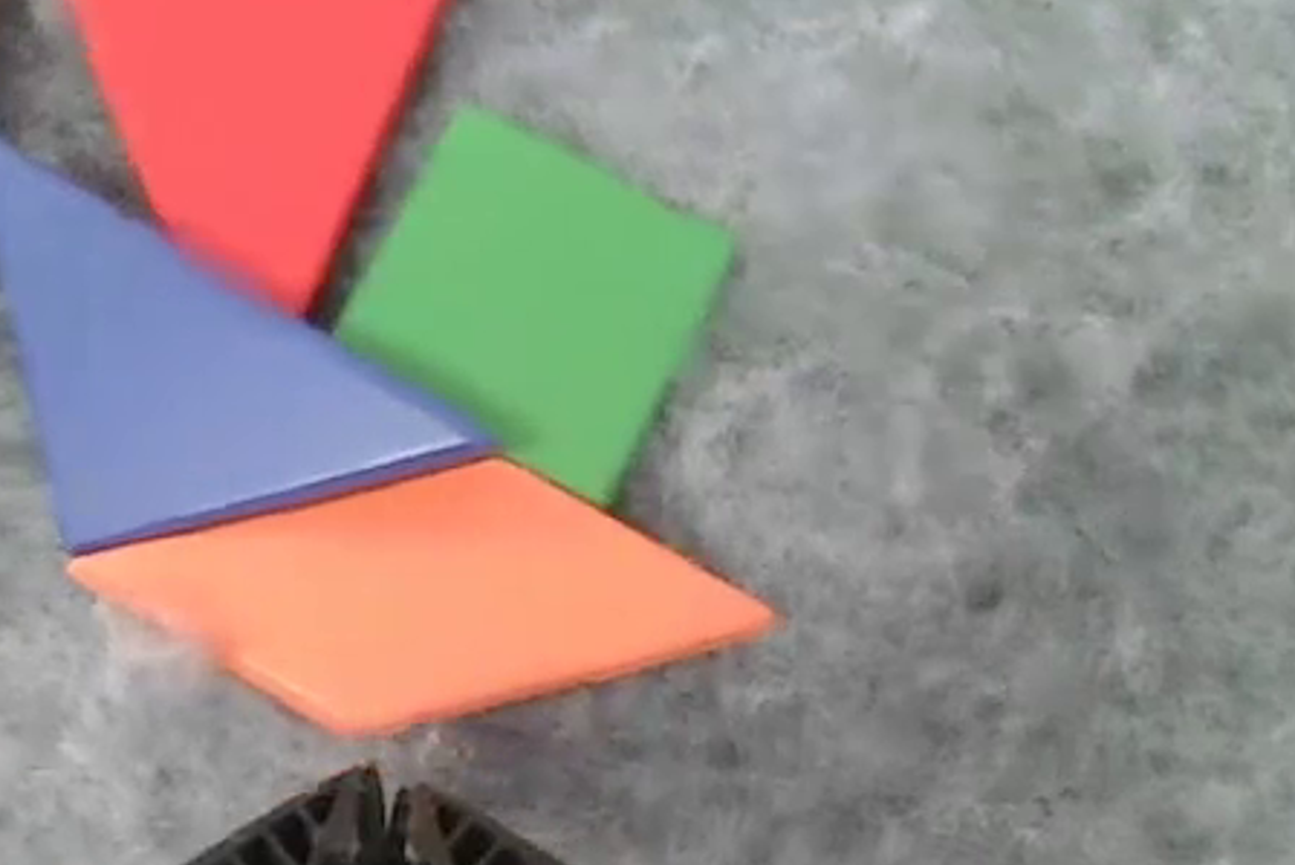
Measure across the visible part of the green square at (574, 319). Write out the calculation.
Real size ≈ 3.6 cm
Endpoints: (394, 222), (676, 374)
Apparent size = sqrt((676 - 394)^2 + (374 - 222)^2) = 320 px
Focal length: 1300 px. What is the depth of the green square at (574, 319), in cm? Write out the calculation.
Distance from the camera = focal length * real size / apparent size = 1300 * 3.6 / 320 = 14.6 cm
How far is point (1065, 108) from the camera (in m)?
0.16
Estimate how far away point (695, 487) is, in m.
0.15
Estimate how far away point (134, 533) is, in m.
0.14
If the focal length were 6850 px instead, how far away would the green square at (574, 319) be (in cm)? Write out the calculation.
Distance from the camera = focal length * real size / apparent size = 6850 * 3.6 / 320 = 77.1 cm
